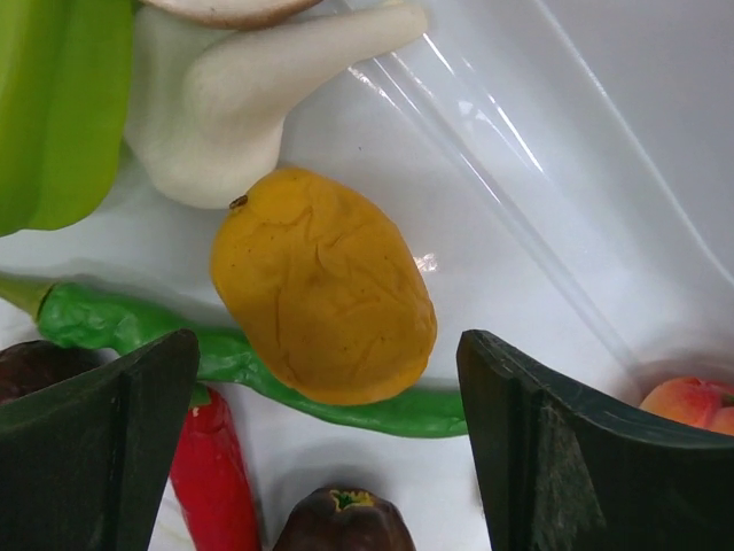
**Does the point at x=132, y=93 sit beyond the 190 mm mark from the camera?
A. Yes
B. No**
B. No

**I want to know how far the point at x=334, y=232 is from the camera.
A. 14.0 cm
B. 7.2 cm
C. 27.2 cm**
A. 14.0 cm

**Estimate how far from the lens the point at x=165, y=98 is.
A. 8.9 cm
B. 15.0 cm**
B. 15.0 cm

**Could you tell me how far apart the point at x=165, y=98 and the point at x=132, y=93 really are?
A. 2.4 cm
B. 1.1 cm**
B. 1.1 cm

